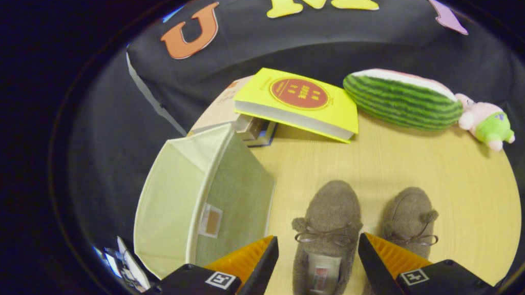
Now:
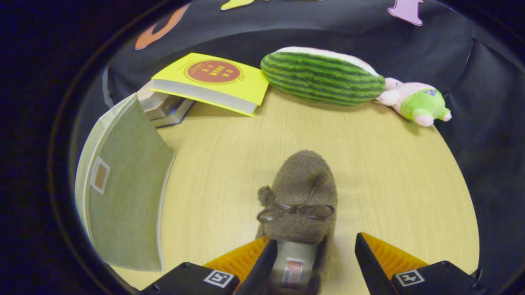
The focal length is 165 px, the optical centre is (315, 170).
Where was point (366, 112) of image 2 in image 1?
[447, 136]
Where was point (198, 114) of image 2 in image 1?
[289, 136]
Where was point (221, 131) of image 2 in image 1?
[323, 159]
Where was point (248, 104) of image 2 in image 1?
[345, 132]
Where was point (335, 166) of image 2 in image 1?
[429, 195]
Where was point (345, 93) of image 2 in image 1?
[434, 122]
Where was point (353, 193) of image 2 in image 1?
[441, 219]
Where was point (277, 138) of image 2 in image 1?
[381, 168]
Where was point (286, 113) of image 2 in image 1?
[381, 140]
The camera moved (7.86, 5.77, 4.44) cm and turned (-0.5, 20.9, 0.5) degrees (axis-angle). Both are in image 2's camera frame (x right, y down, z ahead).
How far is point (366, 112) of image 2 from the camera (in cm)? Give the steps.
In image 1: (447, 136)
Lens distortion: too large to triangulate
Depth ≈ 38.5 cm
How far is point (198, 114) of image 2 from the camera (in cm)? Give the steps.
In image 1: (289, 136)
Lens distortion: too large to triangulate
Depth ≈ 29.6 cm
